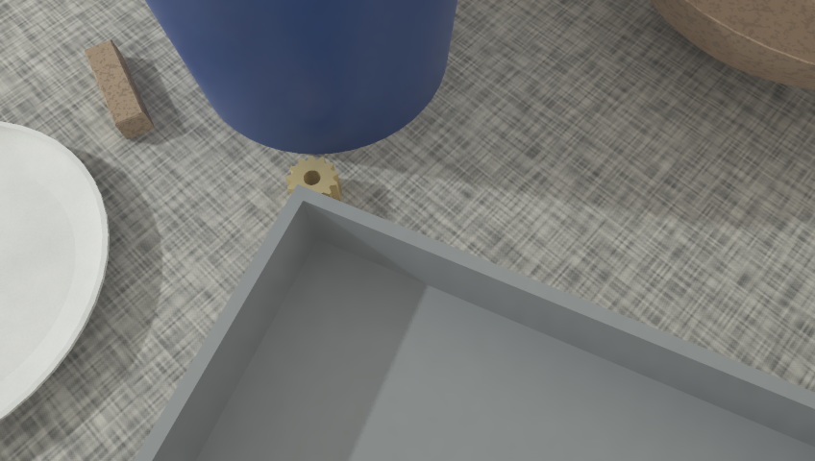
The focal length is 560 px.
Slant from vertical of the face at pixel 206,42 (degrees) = 3
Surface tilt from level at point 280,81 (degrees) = 87
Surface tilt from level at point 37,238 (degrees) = 0
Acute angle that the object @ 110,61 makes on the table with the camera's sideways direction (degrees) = 61
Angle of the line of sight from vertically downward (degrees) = 24
